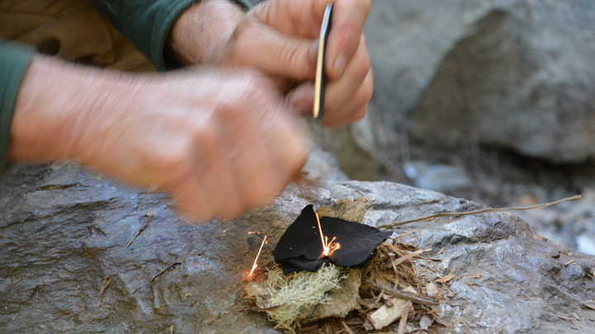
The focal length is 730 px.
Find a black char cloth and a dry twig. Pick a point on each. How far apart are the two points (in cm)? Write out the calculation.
Black char cloth: at (311, 244), depth: about 35.5 cm
Dry twig: at (482, 211), depth: about 38.4 cm
Offset across the image: about 9.2 cm
Depth offset = 38.4 - 35.5 = 2.9 cm
Distance = sqrt(offset across the image^2 + depth offset^2) = sqrt(9.2^2 + 2.9^2) = 9.6 cm
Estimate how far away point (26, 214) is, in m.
0.429
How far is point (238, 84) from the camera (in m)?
0.327
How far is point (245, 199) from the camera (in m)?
0.326
